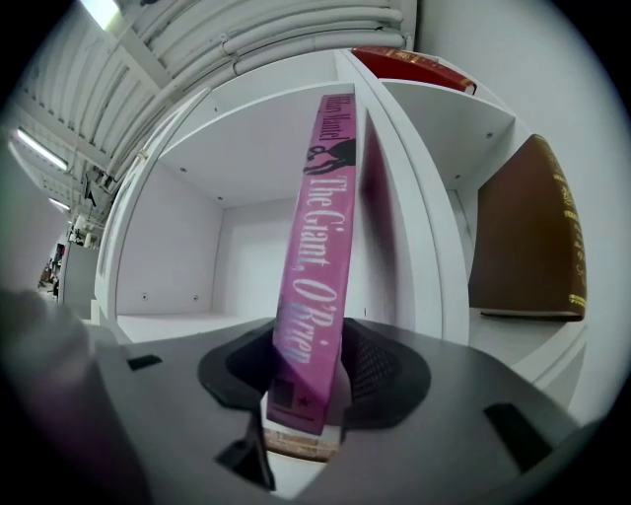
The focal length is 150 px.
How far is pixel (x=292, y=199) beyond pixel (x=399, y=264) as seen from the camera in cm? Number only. 28.8
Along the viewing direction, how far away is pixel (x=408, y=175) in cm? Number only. 7.8
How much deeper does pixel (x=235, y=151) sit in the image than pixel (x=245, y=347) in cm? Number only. 17.0
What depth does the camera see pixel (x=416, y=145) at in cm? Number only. 8.2
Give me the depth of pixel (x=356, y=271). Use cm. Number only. 29.2
